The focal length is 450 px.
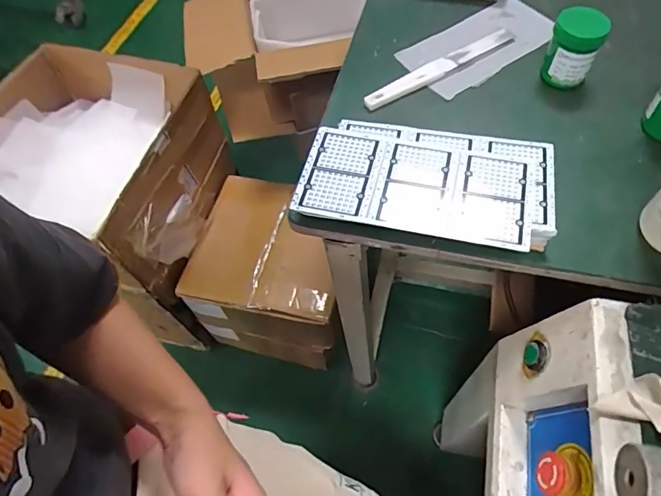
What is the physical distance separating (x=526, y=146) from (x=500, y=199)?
0.088 meters

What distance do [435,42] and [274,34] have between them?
2.323 feet

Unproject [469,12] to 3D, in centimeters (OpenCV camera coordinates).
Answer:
(21.6, -36.5, 68.3)

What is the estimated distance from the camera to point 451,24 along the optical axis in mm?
672

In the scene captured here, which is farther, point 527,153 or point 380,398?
point 380,398

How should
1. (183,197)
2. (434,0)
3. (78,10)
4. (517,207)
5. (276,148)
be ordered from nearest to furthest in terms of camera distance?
1. (517,207)
2. (434,0)
3. (183,197)
4. (276,148)
5. (78,10)

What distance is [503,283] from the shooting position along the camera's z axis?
0.846 m

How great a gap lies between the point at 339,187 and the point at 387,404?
74.7 centimetres

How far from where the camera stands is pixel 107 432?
467 mm

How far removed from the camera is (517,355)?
513 mm

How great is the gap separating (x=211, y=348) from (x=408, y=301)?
521mm

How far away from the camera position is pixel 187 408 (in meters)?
0.394

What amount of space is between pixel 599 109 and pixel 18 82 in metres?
1.106

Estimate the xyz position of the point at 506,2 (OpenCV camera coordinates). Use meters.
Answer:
(0.276, -0.383, 0.681)

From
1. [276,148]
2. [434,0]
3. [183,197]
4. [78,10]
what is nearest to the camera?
[434,0]

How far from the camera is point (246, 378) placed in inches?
44.42

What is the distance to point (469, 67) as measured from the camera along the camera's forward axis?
620 millimetres

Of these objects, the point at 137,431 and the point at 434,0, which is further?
the point at 434,0

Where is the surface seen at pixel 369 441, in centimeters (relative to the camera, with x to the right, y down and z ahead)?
(9.4, 45.4, 105.4)

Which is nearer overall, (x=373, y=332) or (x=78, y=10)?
(x=373, y=332)

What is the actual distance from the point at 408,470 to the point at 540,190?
79.7 cm

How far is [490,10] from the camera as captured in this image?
0.683 metres

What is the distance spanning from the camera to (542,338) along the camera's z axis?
0.474 metres
